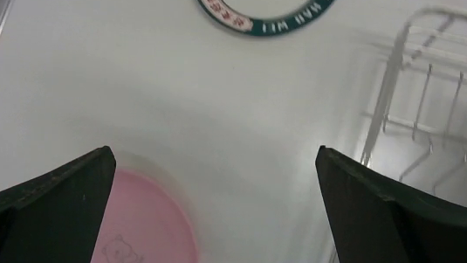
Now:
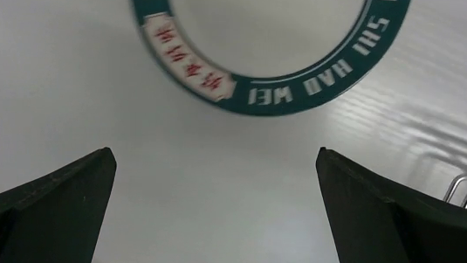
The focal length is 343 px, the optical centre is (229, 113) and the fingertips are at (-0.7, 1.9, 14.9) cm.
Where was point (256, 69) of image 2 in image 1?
[264, 13]
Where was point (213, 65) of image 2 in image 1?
[238, 13]
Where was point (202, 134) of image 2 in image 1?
[233, 55]
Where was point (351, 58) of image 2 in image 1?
[320, 1]
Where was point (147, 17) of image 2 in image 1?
out of view
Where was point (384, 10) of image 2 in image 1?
out of view
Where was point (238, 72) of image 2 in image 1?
[254, 16]
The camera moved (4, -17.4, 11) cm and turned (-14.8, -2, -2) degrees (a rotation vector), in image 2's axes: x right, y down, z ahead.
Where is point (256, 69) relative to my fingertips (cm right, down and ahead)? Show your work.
In image 1: (264, 13)
Lens distortion: small
Without the rotation = (264, 13) rotated by (14.8, 2, 2) degrees = (287, -93)
Parallax in y = -93 − 69 = -162 px
Pixels from centre = -93 − 113 = -206 px
Depth = (focal length × move down − pixels from centre × move ahead) ÷ parallax = (343 × (-17.4) − (-206) × 11) ÷ (-162) = (-5968.2 − (-2266)) ÷ (-162) = -3702.2 ÷ (-162) = 22.9 cm
Right of the camera = (x − centre x) × depth ÷ focal length = (256 − 229) × 22.9 ÷ 343 = 1.8 cm
Down from the camera = (y − centre y) × depth ÷ focal length = (69 − 113) × 22.9 ÷ 343 = -2.9 cm
Offset = (right, down, depth) − fingertips = (1.8, -2.9, 22.9) − (-0.7, 1.9, 14.9) = (2.5, -4.8, 8.0) cm
Between the fingers? no
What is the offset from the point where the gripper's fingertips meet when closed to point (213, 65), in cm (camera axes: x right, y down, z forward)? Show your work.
In image 1: (238, 13)
Lens distortion: small
Without the rotation = (238, 13) rotated by (14.8, 2, 2) degrees = (257, -93)
Parallax in y = -93 − 65 = -158 px
Pixels from centre = -93 − 113 = -206 px
Depth = (focal length × move down − pixels from centre × move ahead) ÷ parallax = (343 × (-17.4) − (-206) × 11) ÷ (-158) = (-5968.2 − (-2266)) ÷ (-158) = -3702.2 ÷ (-158) = 23.4 cm
Right of the camera = (x − centre x) × depth ÷ focal length = (213 − 229) × 23.4 ÷ 343 = -1.1 cm
Down from the camera = (y − centre y) × depth ÷ focal length = (65 − 113) × 23.4 ÷ 343 = -3.3 cm
Offset = (right, down, depth) − fingertips = (-1.1, -3.3, 23.4) − (-0.7, 1.9, 14.9) = (-0.4, -5.2, 8.5) cm
Between the fingers? no
